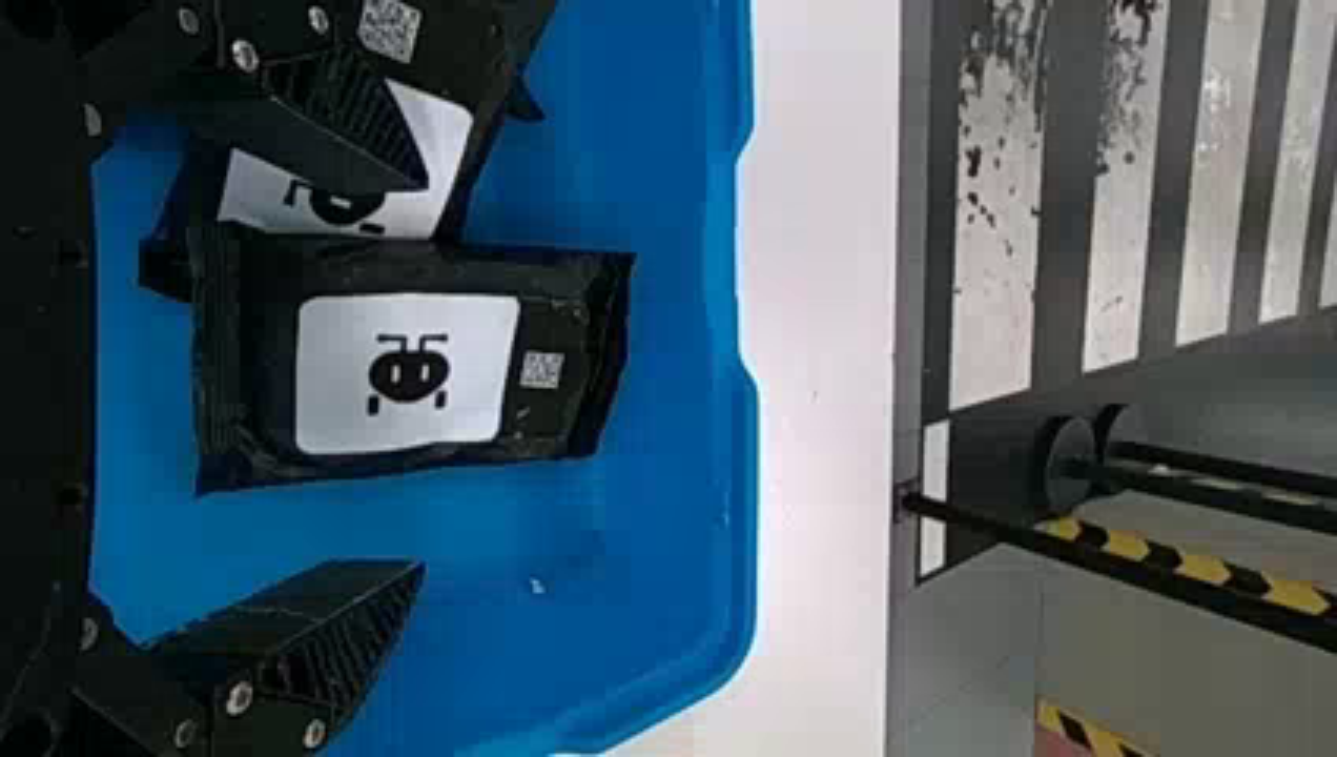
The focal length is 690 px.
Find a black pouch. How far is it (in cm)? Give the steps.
Location: (402, 354)
Edges: (197, 359), (626, 345)
Apparent size = √((626 - 197)² + (359 - 345)²) = 429 px
Real size ≈ 13.3 cm
Distance from the camera = focal length × real size / apparent size = 690 × 13.3 / 429 = 21.4 cm
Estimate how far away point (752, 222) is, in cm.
33.3
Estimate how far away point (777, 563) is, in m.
0.373
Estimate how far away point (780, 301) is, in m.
0.351
